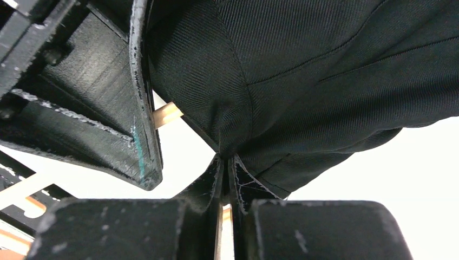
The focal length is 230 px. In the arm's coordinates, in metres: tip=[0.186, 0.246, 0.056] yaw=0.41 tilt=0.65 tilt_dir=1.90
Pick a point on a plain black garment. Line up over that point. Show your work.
Plain black garment: pixel (299, 78)
Spot straight below the gripper: (223, 137)
Gap right in the picture ~ 0.045 m
Gap up in the picture ~ 0.048 m
Picture right, in the arm's axes = (cos(yaw), sin(yaw)) = (cos(0.41), sin(0.41)) = (0.917, 0.399)
Picture up, in the arm's axes = (-sin(yaw), cos(yaw)) = (-0.399, 0.917)
Move = gap right * picture right + gap up * picture up = 0.045 * (0.917, 0.399) + 0.048 * (-0.399, 0.917) = (0.022, 0.062) m
New position = tip + move = (0.186, 0.246) + (0.022, 0.062) = (0.208, 0.308) m
Distance to move = sqrt(0.022**2 + 0.062**2) = 0.066 m
Lined up to begin with (within 0.02 m)? 0.066 >= 0.02, so no
